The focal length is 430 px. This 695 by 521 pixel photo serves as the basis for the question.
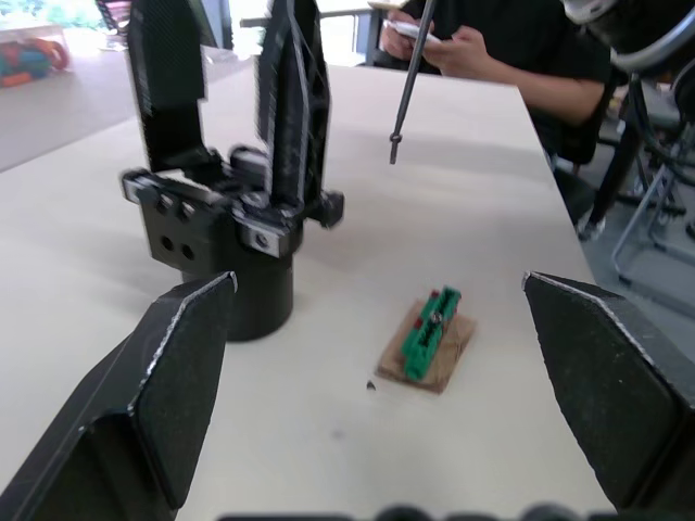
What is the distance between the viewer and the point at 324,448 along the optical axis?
0.145m

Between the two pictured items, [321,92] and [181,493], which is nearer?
[181,493]

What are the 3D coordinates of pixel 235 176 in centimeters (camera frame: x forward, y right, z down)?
(18.0, -4.7, -3.3)

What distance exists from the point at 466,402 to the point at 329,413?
0.053 metres

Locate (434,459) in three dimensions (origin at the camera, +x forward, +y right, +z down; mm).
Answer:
(145, 29, 69)

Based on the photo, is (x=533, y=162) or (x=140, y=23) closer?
(x=140, y=23)

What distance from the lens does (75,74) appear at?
0.507m

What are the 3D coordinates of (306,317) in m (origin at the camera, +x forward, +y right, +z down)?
(0.200, -0.019, 0.029)

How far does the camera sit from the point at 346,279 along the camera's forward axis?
22.5 centimetres

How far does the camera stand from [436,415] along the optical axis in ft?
0.525

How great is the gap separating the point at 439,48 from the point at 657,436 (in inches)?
35.91

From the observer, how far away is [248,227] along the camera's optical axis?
0.481ft

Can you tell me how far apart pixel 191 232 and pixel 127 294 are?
7.9 cm

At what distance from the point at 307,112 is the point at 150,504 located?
0.108 metres

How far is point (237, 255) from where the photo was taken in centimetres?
15.4

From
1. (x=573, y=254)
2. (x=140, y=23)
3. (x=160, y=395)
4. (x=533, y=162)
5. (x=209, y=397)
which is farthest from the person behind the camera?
(x=533, y=162)

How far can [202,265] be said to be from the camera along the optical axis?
15.1 cm

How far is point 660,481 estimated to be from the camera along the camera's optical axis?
62 millimetres

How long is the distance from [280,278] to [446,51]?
0.821 metres

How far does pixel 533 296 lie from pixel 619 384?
31 millimetres

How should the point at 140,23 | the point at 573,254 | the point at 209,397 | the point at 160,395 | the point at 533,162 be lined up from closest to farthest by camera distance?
the point at 160,395 → the point at 209,397 → the point at 140,23 → the point at 573,254 → the point at 533,162

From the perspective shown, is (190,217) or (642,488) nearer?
(642,488)

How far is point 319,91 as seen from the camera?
13.9cm
